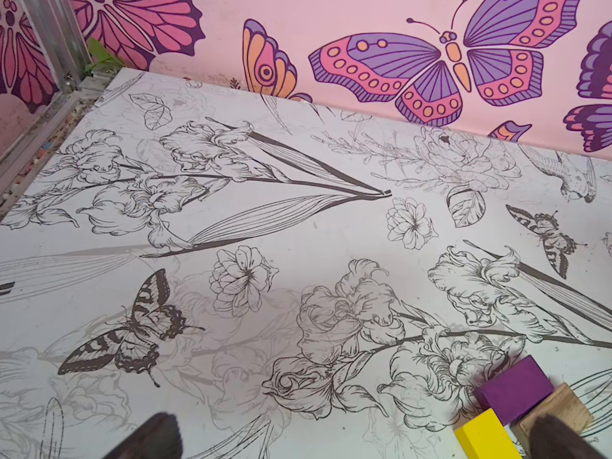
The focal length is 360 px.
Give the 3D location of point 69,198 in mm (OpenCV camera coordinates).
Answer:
(-208, -26, 358)

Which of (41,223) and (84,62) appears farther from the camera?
(84,62)

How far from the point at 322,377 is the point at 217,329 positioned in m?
0.09

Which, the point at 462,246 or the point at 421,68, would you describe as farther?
the point at 421,68

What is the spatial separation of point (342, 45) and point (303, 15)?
54 millimetres

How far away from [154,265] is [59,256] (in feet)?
0.23

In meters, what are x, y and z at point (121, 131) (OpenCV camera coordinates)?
(-0.191, -0.096, 0.415)

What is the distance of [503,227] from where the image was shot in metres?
0.38

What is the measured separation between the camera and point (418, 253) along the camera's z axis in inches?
13.75

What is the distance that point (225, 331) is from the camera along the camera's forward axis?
0.29 meters

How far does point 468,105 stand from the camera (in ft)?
1.56

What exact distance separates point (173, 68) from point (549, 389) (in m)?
0.54

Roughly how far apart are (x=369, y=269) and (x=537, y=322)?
16.5 cm

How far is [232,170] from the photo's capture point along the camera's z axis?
1.300 ft

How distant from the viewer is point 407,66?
452mm

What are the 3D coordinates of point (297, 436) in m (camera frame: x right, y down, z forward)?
(-0.004, 0.133, 0.251)

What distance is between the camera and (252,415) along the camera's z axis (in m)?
0.26

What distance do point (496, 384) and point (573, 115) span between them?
403mm

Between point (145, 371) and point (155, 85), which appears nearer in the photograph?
point (145, 371)

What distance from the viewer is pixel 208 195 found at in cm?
37.2

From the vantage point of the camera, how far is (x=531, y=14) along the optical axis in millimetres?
387

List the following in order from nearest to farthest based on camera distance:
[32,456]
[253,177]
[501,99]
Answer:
[32,456]
[253,177]
[501,99]

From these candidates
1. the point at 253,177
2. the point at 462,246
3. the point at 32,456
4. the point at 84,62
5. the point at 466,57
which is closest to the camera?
the point at 32,456
